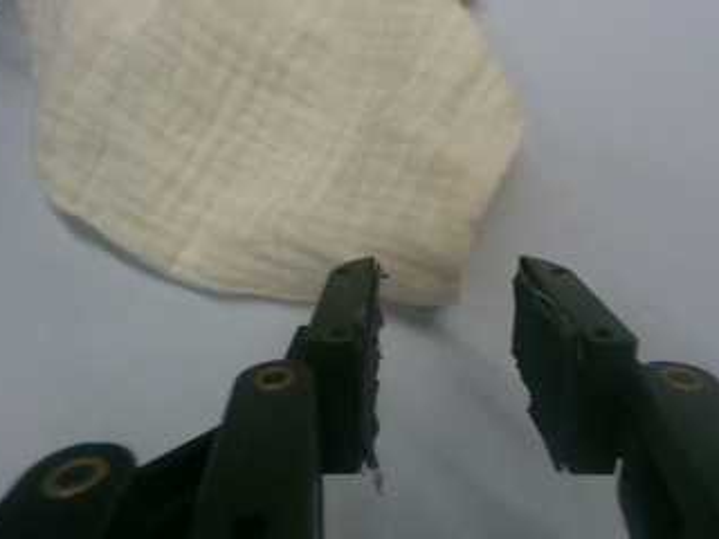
How far is the spot at pixel (666,409) from me, looking through this camera, in mm?
59
From this vantage point, how far off is the spot at pixel (5,243), in mm?
176
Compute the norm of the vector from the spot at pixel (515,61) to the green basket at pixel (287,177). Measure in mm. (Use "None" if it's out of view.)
None
Find a cream muslin cloth and give the pixel. (Use "None" if it's out of view.)
(268,144)
